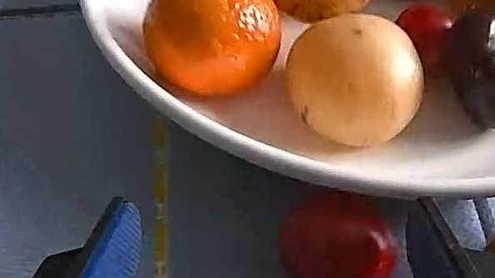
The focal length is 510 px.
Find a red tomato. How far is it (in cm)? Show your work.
Position in the image: (339, 250)
Edge pixels: (290, 276), (384, 219)
Apparent span = √((384 - 290)² + (276 - 219)²) = 110 px
Real span ≈ 2.9 cm
Depth = focal length · real span / apparent span = 510 · 2.9 / 110 = 13.4 cm
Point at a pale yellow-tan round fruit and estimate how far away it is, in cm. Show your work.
Position in the image: (353, 69)
Edge pixels: (290, 96), (421, 65)
Apparent span = √((421 - 290)² + (96 - 65)²) = 135 px
Real span ≈ 4.3 cm
Depth = focal length · real span / apparent span = 510 · 4.3 / 135 = 16.2 cm
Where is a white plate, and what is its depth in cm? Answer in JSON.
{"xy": [441, 156], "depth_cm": 16.2}
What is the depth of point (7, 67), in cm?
20.3
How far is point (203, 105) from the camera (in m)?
0.17
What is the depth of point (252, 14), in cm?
16.3
